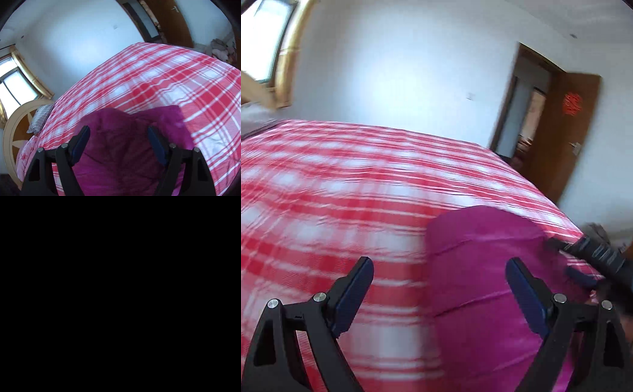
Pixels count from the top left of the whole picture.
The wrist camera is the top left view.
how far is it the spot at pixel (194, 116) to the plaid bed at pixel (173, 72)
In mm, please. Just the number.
194
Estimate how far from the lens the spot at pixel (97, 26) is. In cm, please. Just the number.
143.4
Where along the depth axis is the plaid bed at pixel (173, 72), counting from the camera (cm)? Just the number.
28.2
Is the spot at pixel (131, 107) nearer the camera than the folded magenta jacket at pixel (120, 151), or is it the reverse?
folded magenta jacket at pixel (120, 151)
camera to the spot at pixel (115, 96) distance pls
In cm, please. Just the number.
39.4
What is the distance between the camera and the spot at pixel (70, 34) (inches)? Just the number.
55.9
